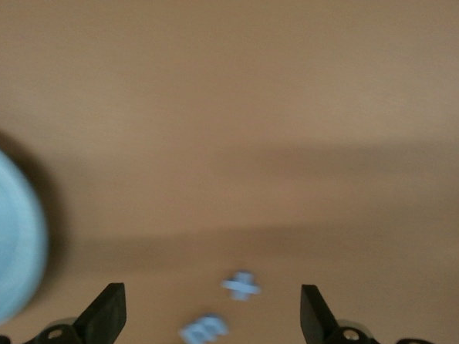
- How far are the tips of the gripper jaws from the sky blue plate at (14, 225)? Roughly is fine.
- 0.22 m
